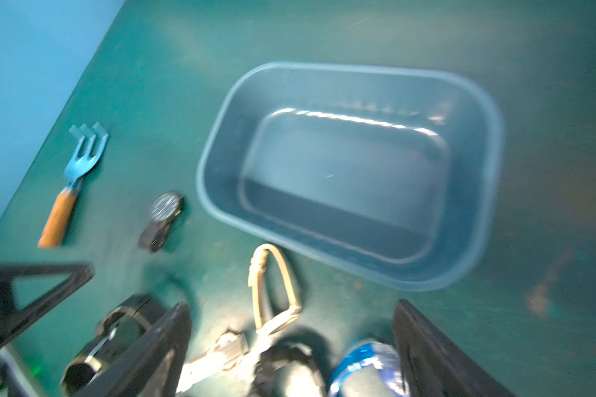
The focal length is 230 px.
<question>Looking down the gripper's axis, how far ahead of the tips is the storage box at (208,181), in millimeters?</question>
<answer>Approximately 156mm.</answer>
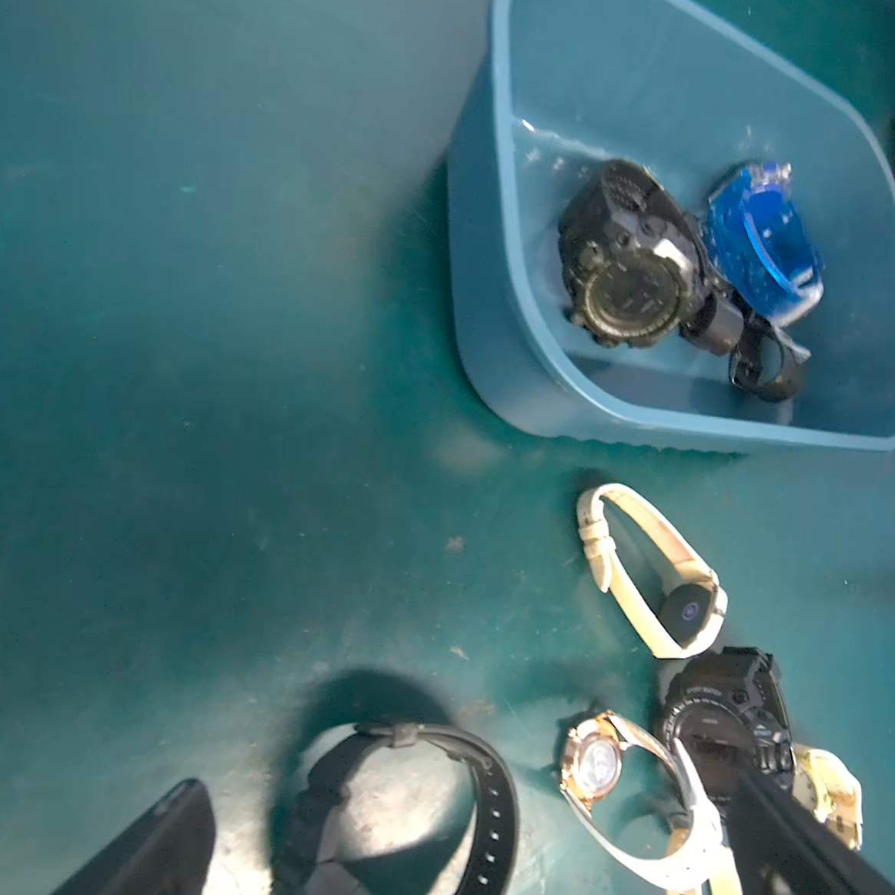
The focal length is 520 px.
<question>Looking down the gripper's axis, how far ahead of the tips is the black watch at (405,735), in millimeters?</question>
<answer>Approximately 49mm.</answer>
